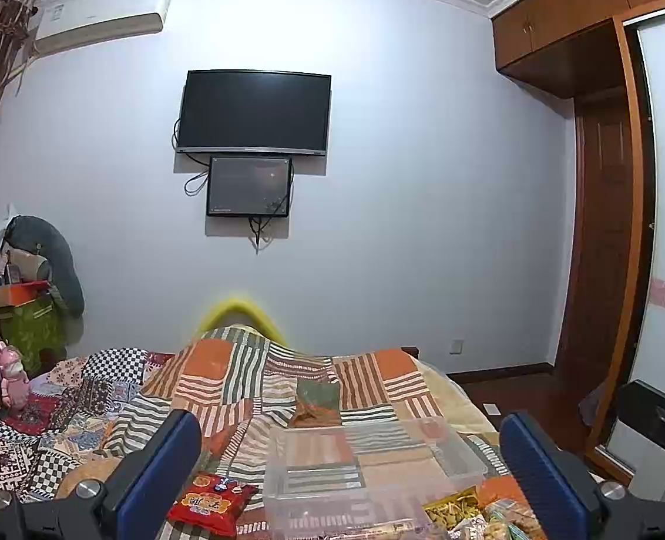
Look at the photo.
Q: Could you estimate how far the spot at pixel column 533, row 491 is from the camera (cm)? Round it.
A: around 8 cm
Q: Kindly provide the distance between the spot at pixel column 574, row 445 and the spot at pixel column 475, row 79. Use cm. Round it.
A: around 214 cm
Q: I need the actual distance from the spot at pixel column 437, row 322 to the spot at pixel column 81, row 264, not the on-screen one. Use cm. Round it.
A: around 201 cm
